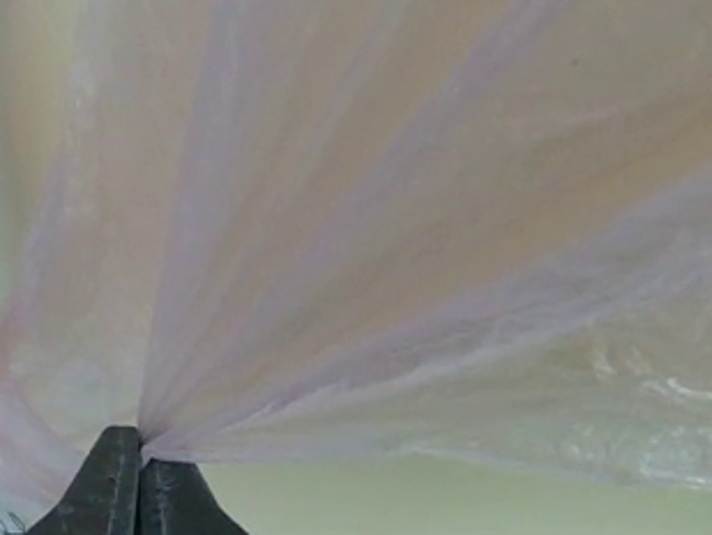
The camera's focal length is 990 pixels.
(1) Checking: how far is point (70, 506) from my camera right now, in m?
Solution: Maybe 0.103 metres.
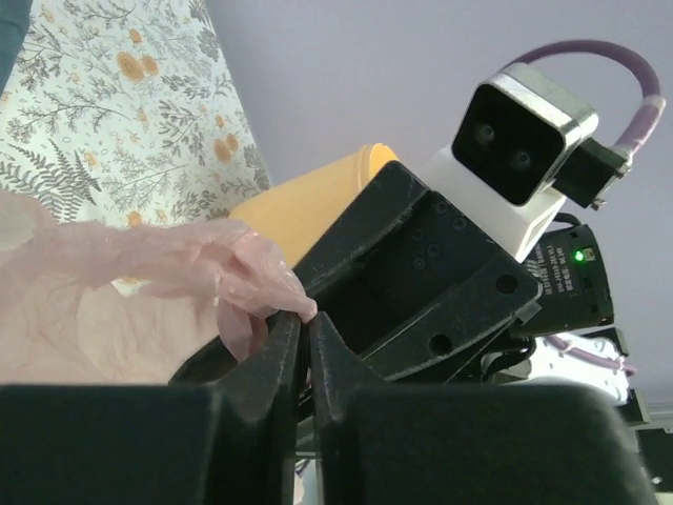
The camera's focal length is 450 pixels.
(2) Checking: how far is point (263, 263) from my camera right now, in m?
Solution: Maybe 0.142 metres.
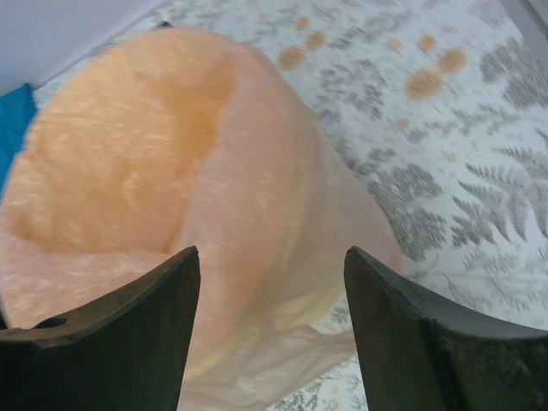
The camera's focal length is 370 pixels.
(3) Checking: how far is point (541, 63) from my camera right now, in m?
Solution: Maybe 0.386 metres.
